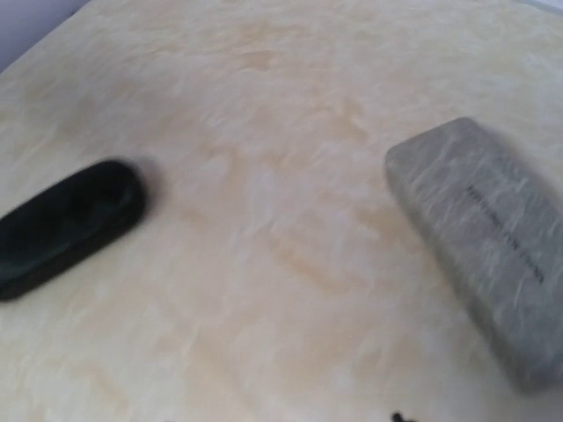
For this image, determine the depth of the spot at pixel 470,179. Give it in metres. The camera is 0.242 m from the spot at pixel 470,179.
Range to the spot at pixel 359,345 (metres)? The depth is 0.242 m.
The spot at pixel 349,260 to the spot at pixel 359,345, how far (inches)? It's about 2.1 in.
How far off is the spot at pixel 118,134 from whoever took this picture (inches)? Approximately 15.2 in.
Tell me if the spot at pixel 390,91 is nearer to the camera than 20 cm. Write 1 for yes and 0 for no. 0
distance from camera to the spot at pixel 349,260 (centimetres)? It's 27.1 cm away.
